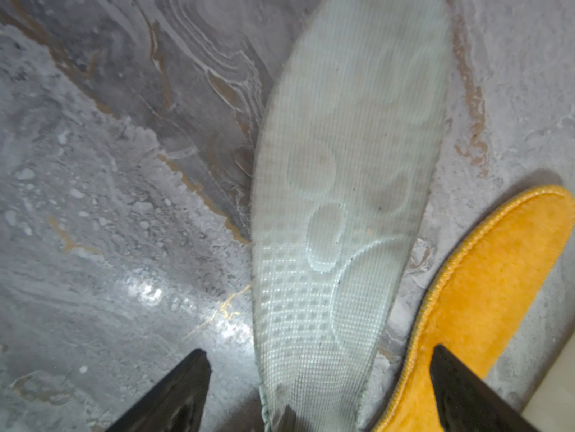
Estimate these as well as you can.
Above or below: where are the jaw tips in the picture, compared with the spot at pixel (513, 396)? above
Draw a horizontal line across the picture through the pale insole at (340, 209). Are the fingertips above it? no
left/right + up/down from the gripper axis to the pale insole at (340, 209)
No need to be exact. 1 centimeter to the right, 4 centimeters up
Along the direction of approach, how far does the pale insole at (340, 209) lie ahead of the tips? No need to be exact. 5 centimeters
